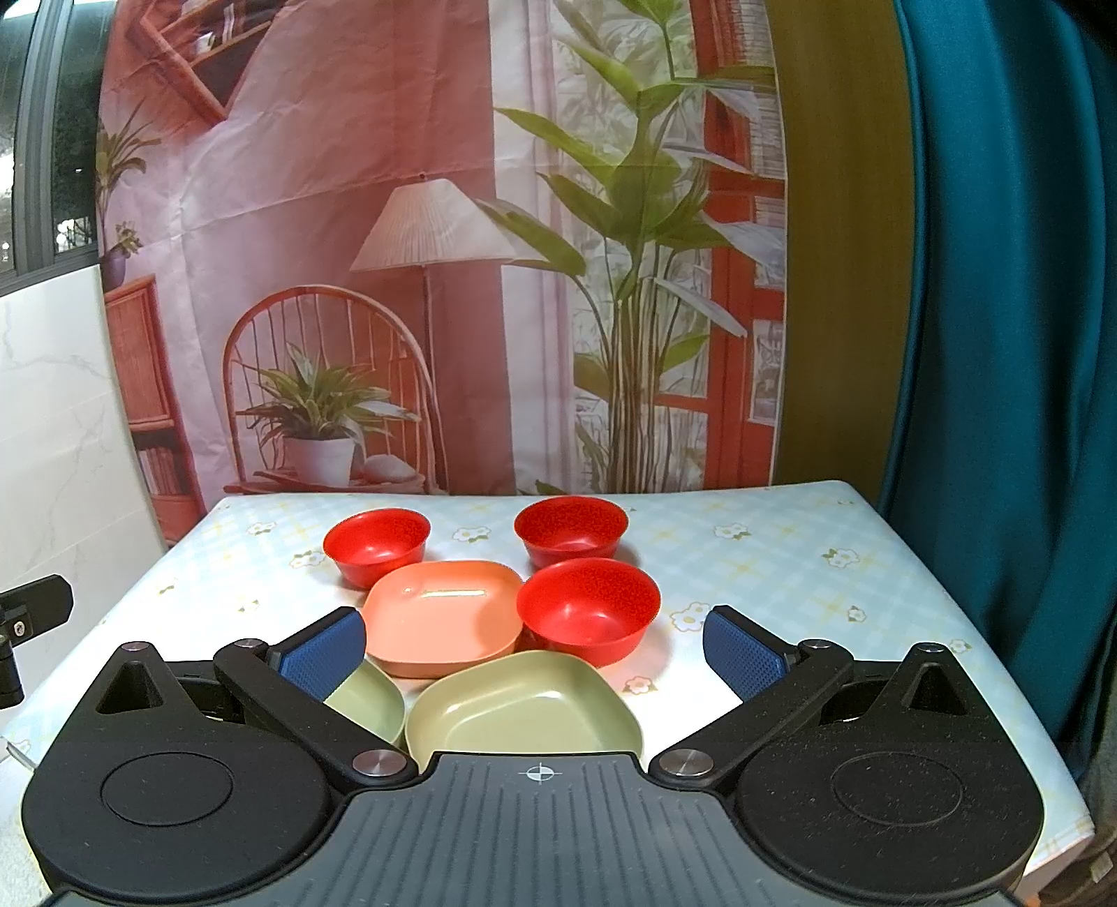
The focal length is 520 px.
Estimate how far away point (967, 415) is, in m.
0.441
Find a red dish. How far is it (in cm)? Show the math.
Pixel: (564, 527)
Edge pixels: (518, 536), (628, 520)
Span in the image = sqrt((628 - 518)**2 + (536 - 520)**2) = 111 px
Real span ~ 11.5 cm
Depth = focal length * real span / span in the image = 520 * 11.5 / 111 = 53.9 cm
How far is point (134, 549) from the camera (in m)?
0.983
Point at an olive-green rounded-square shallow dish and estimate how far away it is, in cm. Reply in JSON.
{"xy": [544, 703], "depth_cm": 36.7}
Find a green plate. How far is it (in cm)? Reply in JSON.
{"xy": [370, 700], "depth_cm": 36.6}
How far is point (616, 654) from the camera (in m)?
0.386
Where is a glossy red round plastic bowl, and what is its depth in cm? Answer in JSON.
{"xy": [591, 609], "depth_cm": 45.8}
